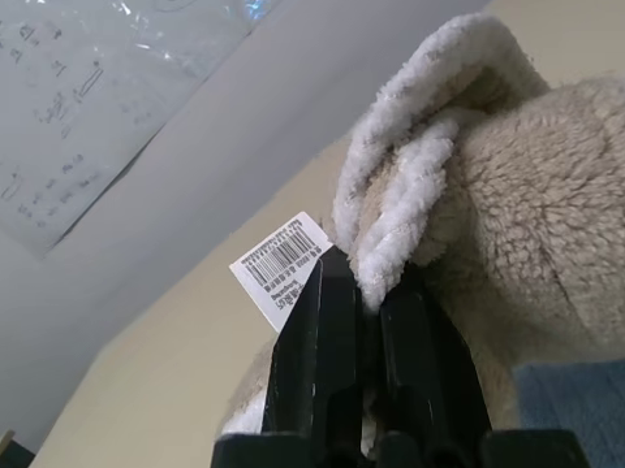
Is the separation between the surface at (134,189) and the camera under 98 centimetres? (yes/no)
no

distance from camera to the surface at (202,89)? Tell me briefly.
About 122.5 centimetres from the camera.

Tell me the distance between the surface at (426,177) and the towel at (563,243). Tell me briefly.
I'd say 3.0 centimetres.

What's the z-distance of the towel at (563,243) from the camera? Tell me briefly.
About 10.2 centimetres from the camera.

